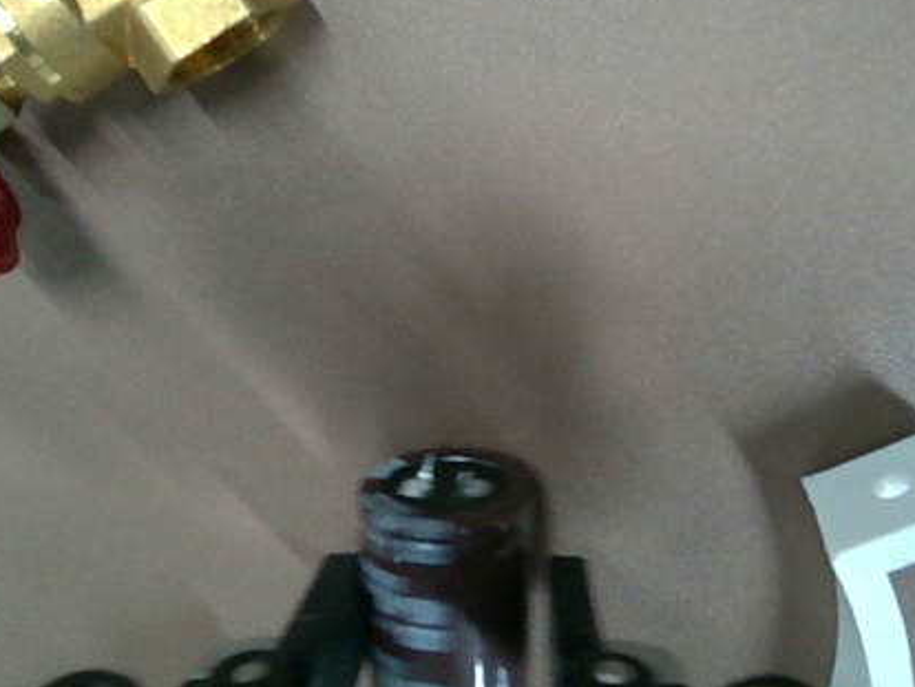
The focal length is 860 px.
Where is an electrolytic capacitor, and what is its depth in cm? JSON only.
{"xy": [447, 513], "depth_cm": 13.5}
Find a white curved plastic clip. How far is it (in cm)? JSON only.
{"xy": [900, 506], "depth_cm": 13.7}
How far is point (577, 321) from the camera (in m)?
0.153
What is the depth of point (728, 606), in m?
0.168
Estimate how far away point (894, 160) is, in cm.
14.0
